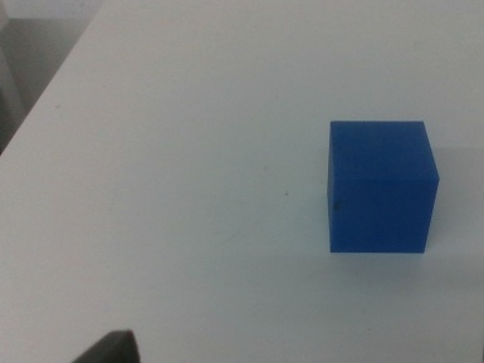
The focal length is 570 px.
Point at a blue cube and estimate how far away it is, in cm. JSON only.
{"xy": [381, 187], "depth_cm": 25.9}
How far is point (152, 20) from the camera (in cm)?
51.2
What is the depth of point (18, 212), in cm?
31.6
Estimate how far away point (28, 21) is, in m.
0.60
